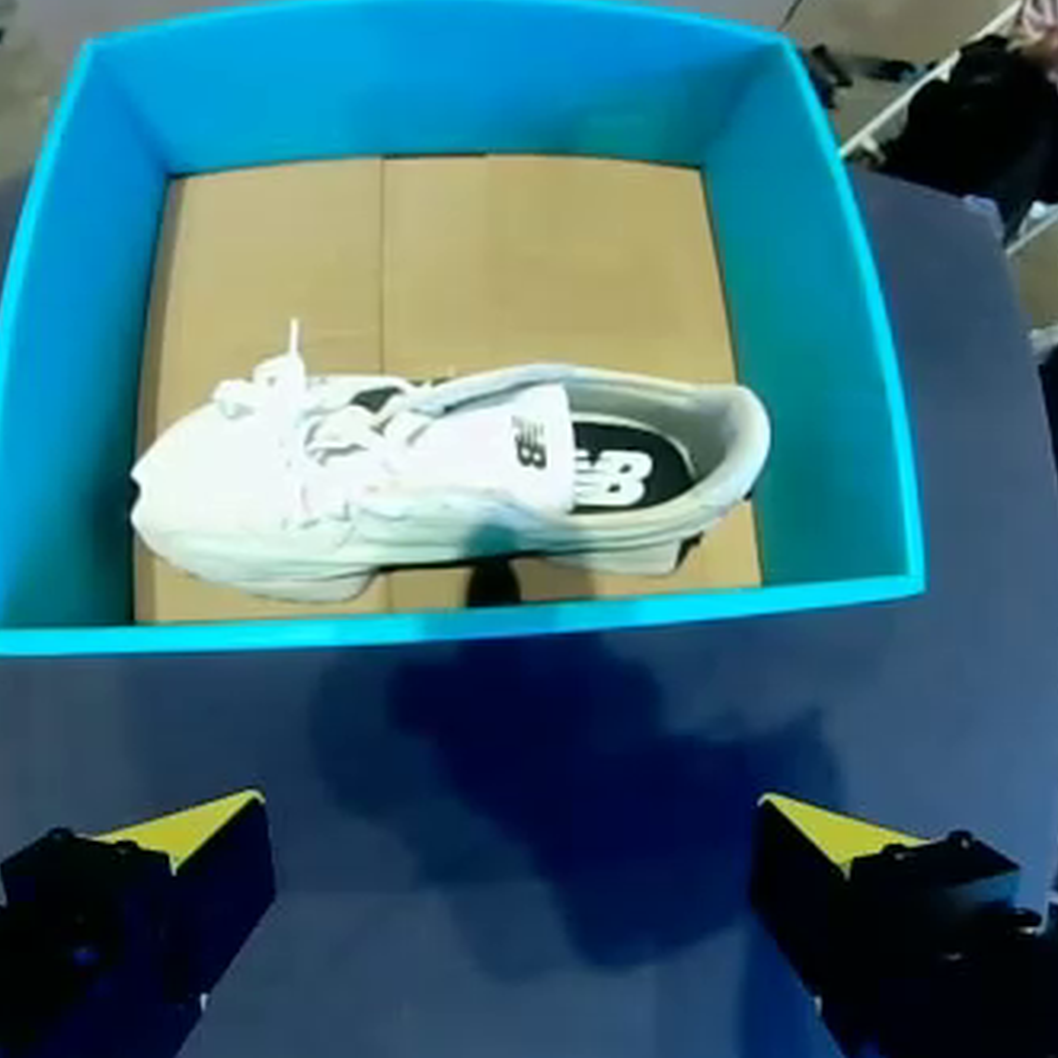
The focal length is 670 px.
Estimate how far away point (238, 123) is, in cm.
30.8
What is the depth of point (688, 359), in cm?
37.9
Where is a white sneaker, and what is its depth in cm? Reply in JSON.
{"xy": [295, 487], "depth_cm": 26.0}
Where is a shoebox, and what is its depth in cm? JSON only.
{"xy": [346, 87], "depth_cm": 29.6}
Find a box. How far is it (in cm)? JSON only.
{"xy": [429, 71], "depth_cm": 29.2}
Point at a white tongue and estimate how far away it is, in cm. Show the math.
Location: (509, 449)
Opposite edges: (410, 447), (573, 447)
Size in pixels = 573 - 410 = 163 px
Physical size: about 6.4 cm
Distance = focal length * physical size / size in pixels = 670 * 6.4 / 163 = 26.3 cm
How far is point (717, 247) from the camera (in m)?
0.386
